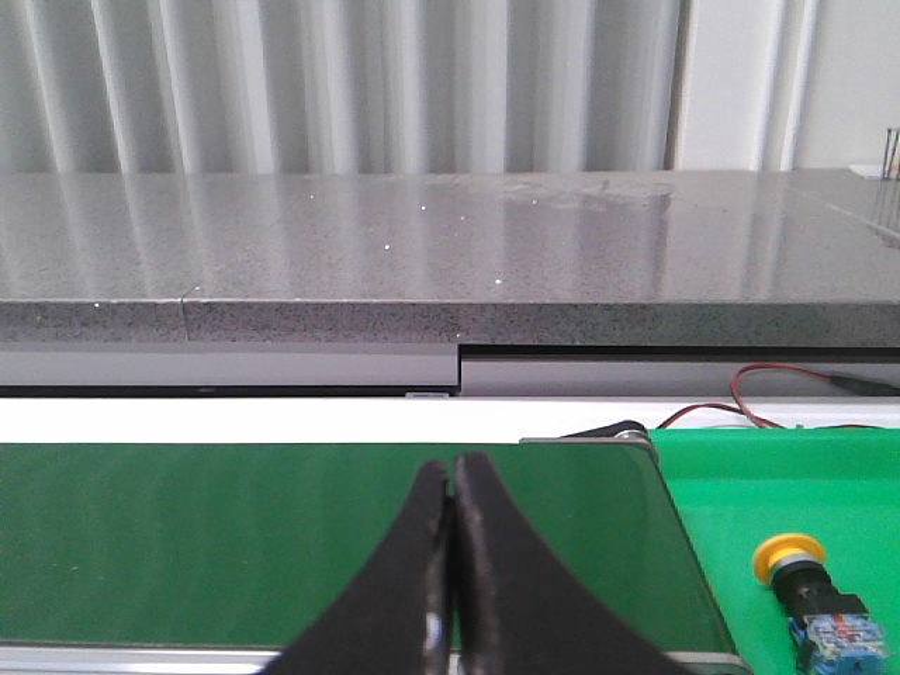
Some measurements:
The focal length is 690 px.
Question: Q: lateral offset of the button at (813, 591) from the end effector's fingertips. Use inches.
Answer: Best guess: 7.0 inches to the right.

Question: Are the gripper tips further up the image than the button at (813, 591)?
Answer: Yes.

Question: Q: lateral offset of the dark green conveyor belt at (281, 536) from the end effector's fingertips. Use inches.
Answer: Best guess: 3.3 inches to the left.

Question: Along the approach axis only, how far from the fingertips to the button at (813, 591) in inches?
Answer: Still 7.2 inches.

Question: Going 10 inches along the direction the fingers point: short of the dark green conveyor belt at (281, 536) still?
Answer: No.

